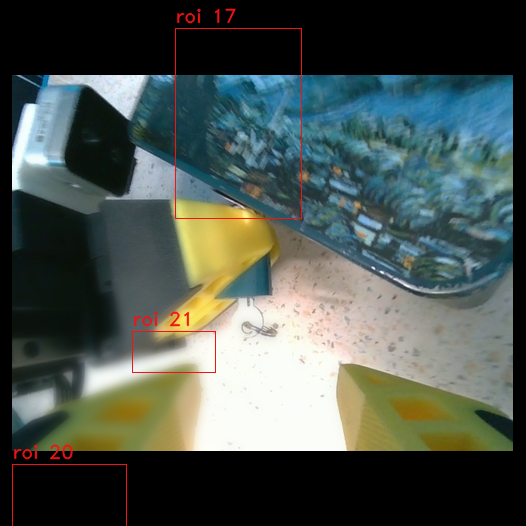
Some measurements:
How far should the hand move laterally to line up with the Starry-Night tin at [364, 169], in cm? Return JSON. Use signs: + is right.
{"right_cm": 2.5}
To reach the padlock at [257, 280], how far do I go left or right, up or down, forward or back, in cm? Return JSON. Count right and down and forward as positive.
{"right_cm": -0.4, "down_cm": -1.1, "forward_cm": 4.2}
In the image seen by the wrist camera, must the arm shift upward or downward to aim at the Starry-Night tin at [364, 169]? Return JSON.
{"result": "up"}
